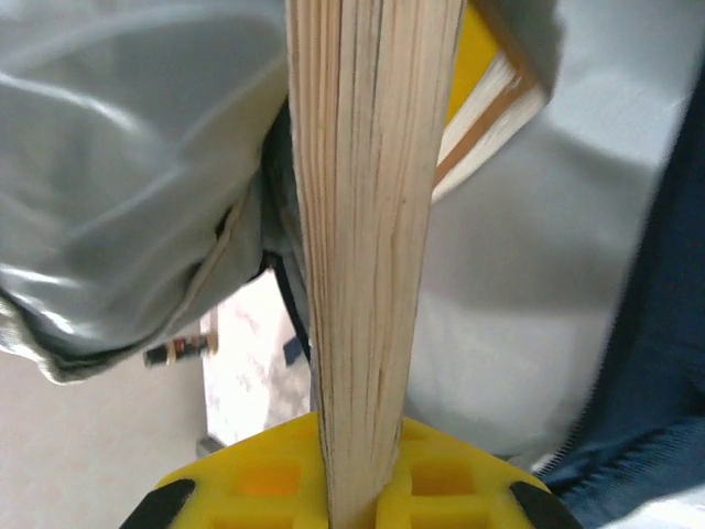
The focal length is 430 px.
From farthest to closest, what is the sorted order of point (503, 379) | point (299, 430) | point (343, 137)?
point (503, 379), point (299, 430), point (343, 137)

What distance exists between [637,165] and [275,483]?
20.5 centimetres

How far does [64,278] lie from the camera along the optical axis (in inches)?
6.02

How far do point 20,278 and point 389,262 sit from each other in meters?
0.14

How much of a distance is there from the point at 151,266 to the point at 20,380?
65.5 cm

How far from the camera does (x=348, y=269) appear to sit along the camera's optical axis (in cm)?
5.5

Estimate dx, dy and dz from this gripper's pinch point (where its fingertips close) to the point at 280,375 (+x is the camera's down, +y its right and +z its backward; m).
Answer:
(0.090, -0.085, -0.416)

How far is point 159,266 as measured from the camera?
0.648 ft

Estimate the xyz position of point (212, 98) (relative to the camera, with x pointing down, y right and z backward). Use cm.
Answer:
(-7.0, -5.8, -17.7)

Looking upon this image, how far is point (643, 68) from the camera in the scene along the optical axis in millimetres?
191

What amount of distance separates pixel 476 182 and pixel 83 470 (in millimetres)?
772

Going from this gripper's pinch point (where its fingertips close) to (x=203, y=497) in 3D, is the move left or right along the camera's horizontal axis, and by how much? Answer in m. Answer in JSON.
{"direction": "left", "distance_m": 0.021}

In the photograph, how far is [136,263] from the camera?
0.18m

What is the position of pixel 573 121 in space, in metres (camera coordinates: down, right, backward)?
(-0.074, 0.112, -0.218)

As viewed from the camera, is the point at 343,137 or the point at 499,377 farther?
the point at 499,377

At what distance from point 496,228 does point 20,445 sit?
2.526 feet

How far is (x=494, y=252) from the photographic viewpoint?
0.855ft

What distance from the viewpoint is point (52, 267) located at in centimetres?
14.9

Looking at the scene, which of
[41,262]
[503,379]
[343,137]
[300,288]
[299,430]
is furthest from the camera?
[300,288]

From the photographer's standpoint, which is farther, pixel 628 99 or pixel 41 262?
pixel 628 99

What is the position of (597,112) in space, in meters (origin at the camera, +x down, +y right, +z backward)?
(-0.075, 0.119, -0.208)

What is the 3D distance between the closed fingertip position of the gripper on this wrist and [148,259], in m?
0.14

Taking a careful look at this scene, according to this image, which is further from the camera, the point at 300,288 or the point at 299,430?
the point at 300,288

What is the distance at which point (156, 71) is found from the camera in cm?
15.5

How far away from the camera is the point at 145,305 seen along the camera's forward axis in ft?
0.65

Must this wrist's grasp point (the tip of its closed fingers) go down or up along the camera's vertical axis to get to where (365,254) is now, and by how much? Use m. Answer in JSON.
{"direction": "up", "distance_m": 0.038}

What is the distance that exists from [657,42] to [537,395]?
7.07 inches
